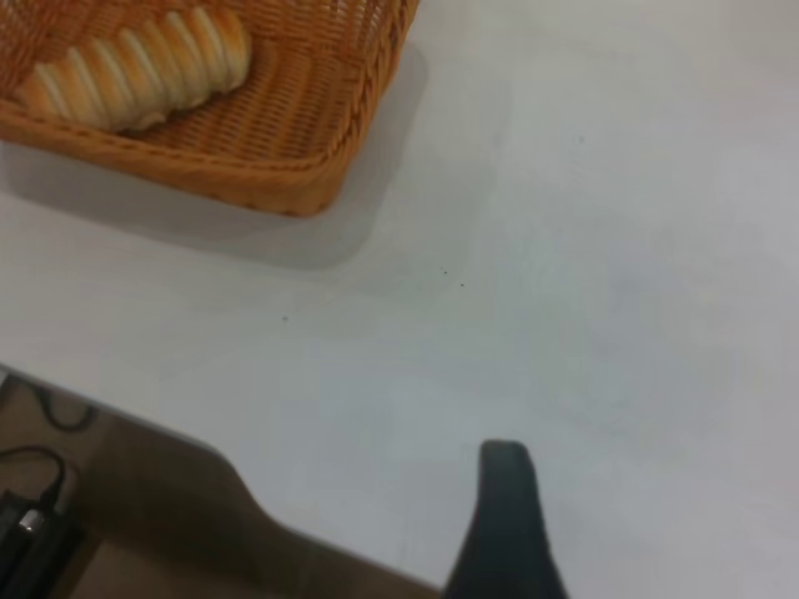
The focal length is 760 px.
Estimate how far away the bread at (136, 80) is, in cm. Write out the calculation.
True span ≈ 6.1 cm
Edges: (119, 30), (152, 125)
Span in pixels = √((152 - 119)² + (125 - 30)²) = 101 px
Depth = focal length · true span / span in pixels = 760 · 6.1 / 101 = 45.9 cm
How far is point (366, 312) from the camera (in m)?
0.463
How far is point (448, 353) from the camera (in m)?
0.453
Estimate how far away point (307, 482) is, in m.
0.420
